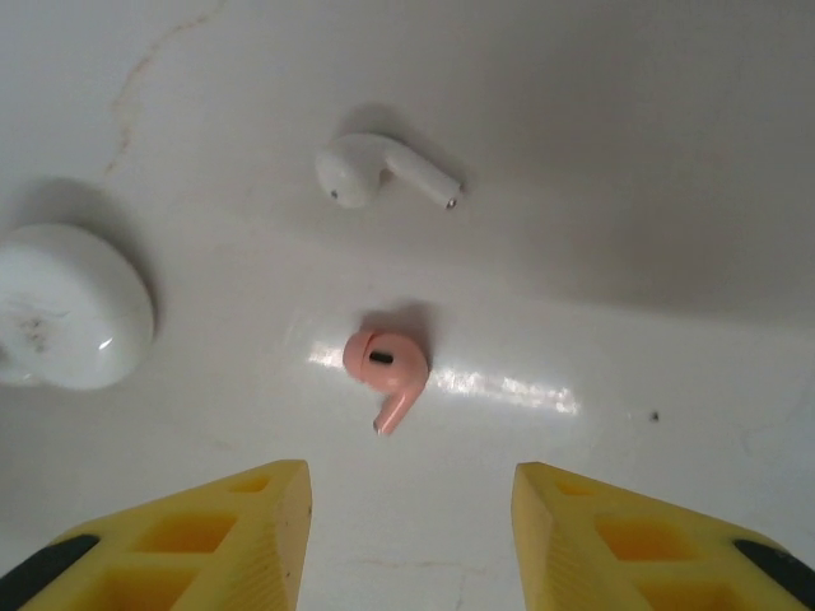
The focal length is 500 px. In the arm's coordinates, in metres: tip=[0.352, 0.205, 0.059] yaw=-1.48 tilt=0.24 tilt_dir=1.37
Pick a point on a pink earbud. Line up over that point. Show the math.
Pink earbud: at (386, 362)
Where the gripper would land: (449, 371)
Offset right in the picture ≈ -0.013 m
Offset up in the picture ≈ 0.008 m
Picture right, in the arm's axes = (cos(yaw), sin(yaw)) = (cos(-1.48), sin(-1.48)) = (0.091, -0.996)
Picture up, in the arm's axes = (-sin(yaw), cos(yaw)) = (0.996, 0.091)
Move = offset right × picture right + offset up × picture up = -0.013 × (0.091, -0.996) + 0.008 × (0.996, 0.091) = (0.007, 0.014) m
Goal = tip + move = (0.352, 0.205) + (0.007, 0.014) = (0.359, 0.219) m
Length of the move = √(0.007² + 0.014²) = 0.016 m
Lined up before the move (within 0.02 m)? 0.016 < 0.02, so yes
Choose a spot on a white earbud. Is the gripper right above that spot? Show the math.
White earbud: at (352, 164)
Where the gripper would land: (449, 371)
Offset right in the picture ≈ -0.020 m
Offset up in the picture ≈ 0.054 m
Picture right, in the arm's axes = (cos(yaw), sin(yaw)) = (cos(-1.48), sin(-1.48)) = (0.091, -0.996)
Picture up, in the arm's axes = (-sin(yaw), cos(yaw)) = (0.996, 0.091)
Move = offset right × picture right + offset up × picture up = -0.020 × (0.091, -0.996) + 0.054 × (0.996, 0.091) = (0.052, 0.025) m
Goal = tip + move = (0.352, 0.205) + (0.052, 0.025) = (0.404, 0.230) m
Length of the move = √(0.052² + 0.025²) = 0.058 m
Lined up (within 0.02 m)? 0.058 ≥ 0.02, so no
